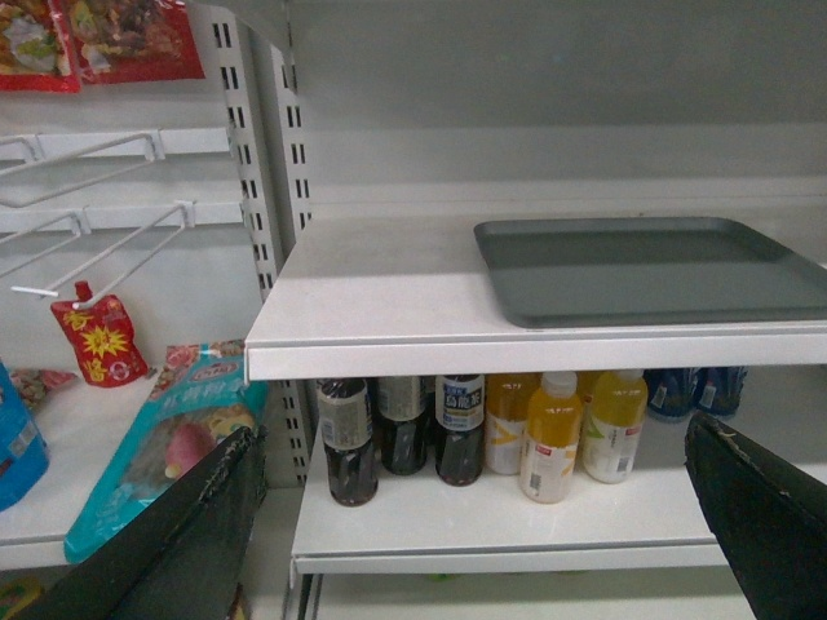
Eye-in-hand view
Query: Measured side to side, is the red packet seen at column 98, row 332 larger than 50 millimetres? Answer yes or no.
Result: Yes
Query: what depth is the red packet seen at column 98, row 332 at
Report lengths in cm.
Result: It's 78.0 centimetres away.
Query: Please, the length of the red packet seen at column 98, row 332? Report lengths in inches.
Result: About 5.2 inches.
